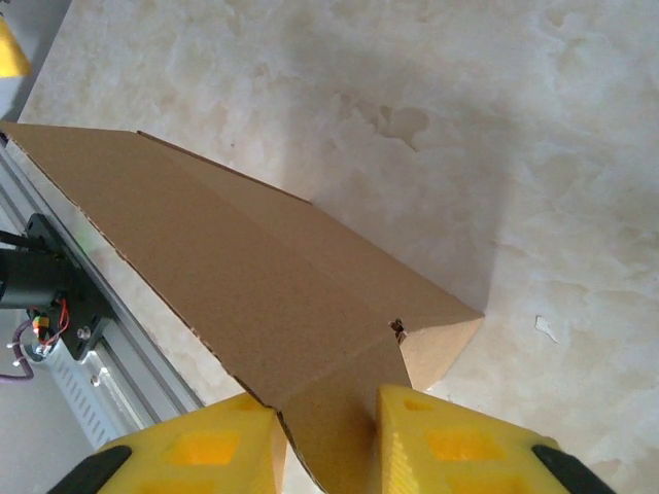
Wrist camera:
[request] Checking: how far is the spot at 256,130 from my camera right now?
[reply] 34.8 cm
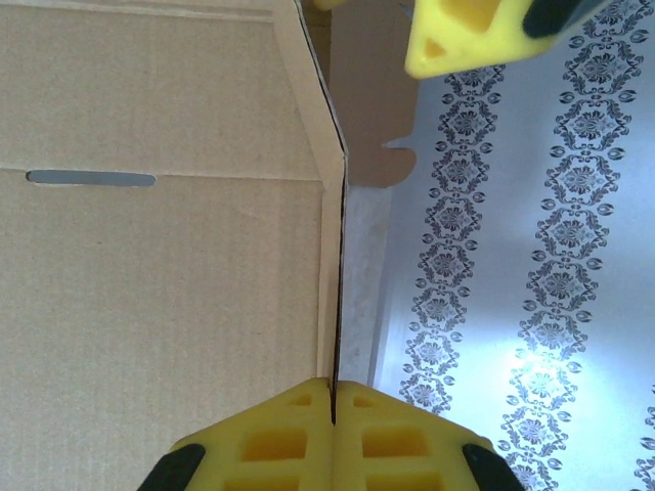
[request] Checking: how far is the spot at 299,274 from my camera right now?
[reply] 13.4 cm
